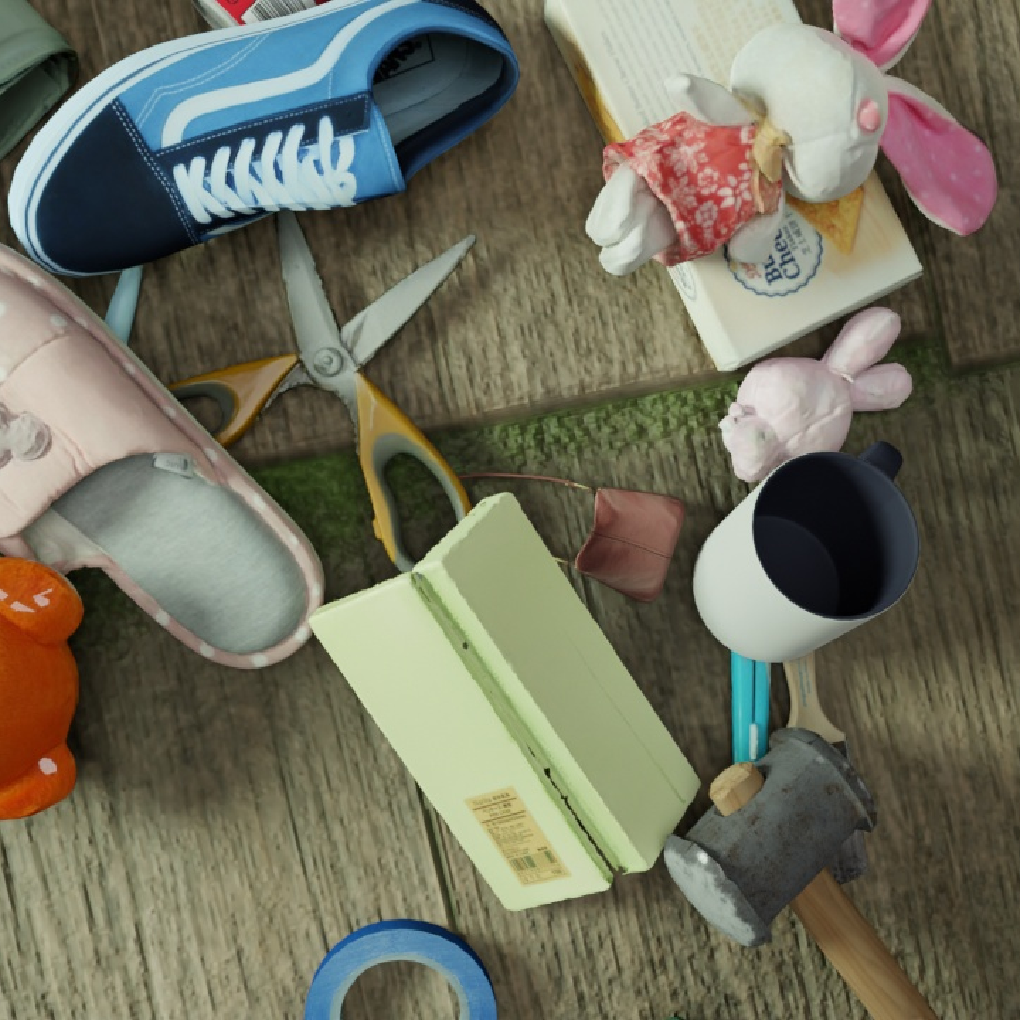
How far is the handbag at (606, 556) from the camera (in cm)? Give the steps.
Edges: (461, 476), (683, 521)
Physical size across the view ≈ 11.4 cm
Apparent size = sqrt((683 - 461)^2 + (521 - 476)^2) = 227 px
Focal length ≈ 1300 px
Distance from the camera = focal length * physical size / apparent size = 1300 * 11.4 / 227 = 65.3 cm
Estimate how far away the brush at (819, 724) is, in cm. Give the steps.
Edges: (794, 660), (862, 874)
Physical size across the view ≈ 11.6 cm
Apparent size = sqrt((862 - 794)^2 + (874 - 660)^2) = 225 px
Distance from the camera = focal length * physical size / apparent size = 1300 * 11.6 / 225 = 67.0 cm
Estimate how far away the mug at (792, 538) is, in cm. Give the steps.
Edges: (699, 615), (907, 501)
Physical size across the view ≈ 11.3 cm
Apparent size = sqrt((907 - 699)^2 + (615 - 501)^2) = 237 px
Distance from the camera = focal length * physical size / apparent size = 1300 * 11.3 / 237 = 62.0 cm
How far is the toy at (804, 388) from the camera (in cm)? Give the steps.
Edges: (719, 424), (899, 332)
Physical size across the view ≈ 10.1 cm
Apparent size = sqrt((899 - 719)^2 + (424 - 332)^2) = 202 px
Distance from the camera = focal length * physical size / apparent size = 1300 * 10.1 / 202 = 65.0 cm
